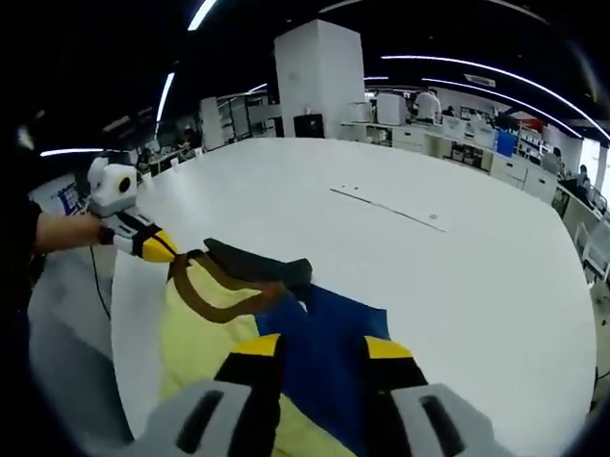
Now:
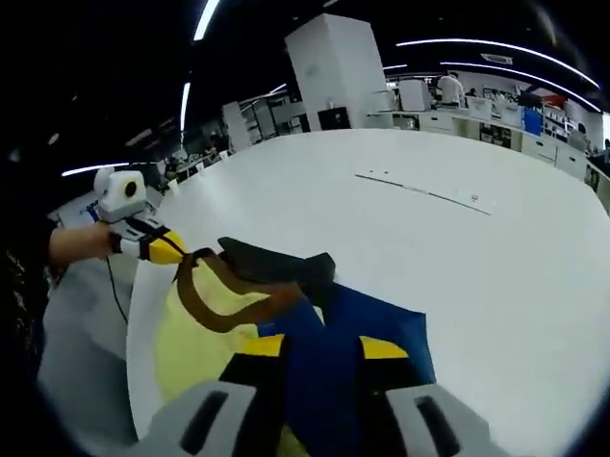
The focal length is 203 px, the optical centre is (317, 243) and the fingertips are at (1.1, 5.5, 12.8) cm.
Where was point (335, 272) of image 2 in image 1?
[311, 275]
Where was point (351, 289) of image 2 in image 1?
[324, 288]
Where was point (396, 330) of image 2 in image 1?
[363, 321]
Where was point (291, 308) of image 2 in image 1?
[280, 302]
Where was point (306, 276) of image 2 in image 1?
[286, 276]
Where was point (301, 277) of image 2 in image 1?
[285, 278]
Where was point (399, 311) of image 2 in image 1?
[365, 308]
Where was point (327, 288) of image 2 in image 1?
[304, 286]
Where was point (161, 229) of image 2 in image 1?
[152, 227]
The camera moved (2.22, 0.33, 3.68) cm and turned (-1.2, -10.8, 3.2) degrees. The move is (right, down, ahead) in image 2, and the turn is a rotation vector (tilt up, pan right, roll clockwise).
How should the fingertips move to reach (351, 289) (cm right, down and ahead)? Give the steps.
Match in image 1: (324, 288)
Lens distortion: small
Without the rotation = (324, 288) rotated by (1.2, 10.8, -3.2) degrees = (365, 283)
Shift in x = 365 - 351 = 14 px
Pixels from centre = 365 - 317 = 48 px
Depth = (focal length * move right - pixels from centre * move ahead) / shift = (203 * 2.22 - 48 * 3.68) / 14 = (450.66 - 176.64) / 14 = 274.02 / 14 = 19.6 cm
Right of the camera: about 3.4 cm
Down from the camera: about 4.6 cm
From the fingertips = (right, down, depth) - fingertips = (3.4, 4.6, 19.6) - (1.1, 5.5, 12.8) = (2.3, -0.9, 6.8) cm
Between the fingers? no
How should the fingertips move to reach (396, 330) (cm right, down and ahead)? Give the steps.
Match in image 1: (363, 321)
Lens distortion: too large to triangulate
Depth: about 13.8 cm
Right of the camera: about 6.2 cm
Down from the camera: about 6.8 cm
From the fingertips = (right, down, depth) - fingertips = (6.2, 6.8, 13.8) - (1.1, 5.5, 12.8) = (5.1, 1.3, 1.0) cm
Between the fingers? no
